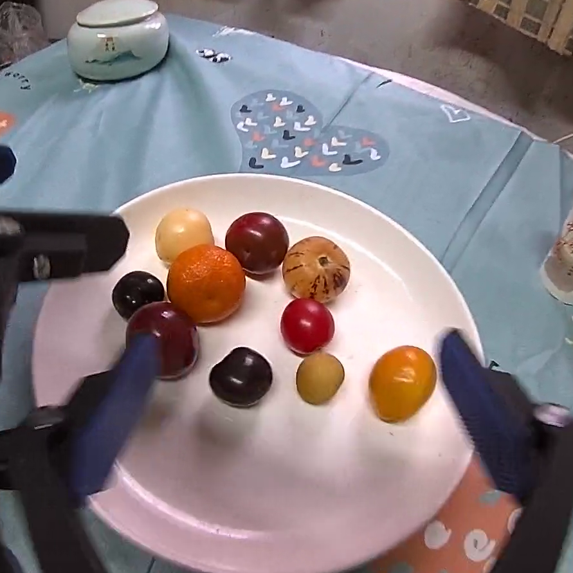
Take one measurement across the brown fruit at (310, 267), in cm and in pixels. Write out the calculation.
Actual span: about 4.0 cm
Edge pixels: (284, 262), (349, 275)
Span in the image = sqrt((349 - 284)^2 + (275 - 262)^2) = 66 px
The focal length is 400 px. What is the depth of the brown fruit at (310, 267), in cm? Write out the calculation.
Distance = focal length * actual span / span in the image = 400 * 4.0 / 66 = 24.2 cm
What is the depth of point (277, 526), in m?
0.153
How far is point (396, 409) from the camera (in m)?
0.189
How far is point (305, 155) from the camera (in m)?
0.374
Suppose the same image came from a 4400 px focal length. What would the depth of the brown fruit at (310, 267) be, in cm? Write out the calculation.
Distance = focal length * actual span / span in the image = 4400 * 4.0 / 66 = 266.7 cm
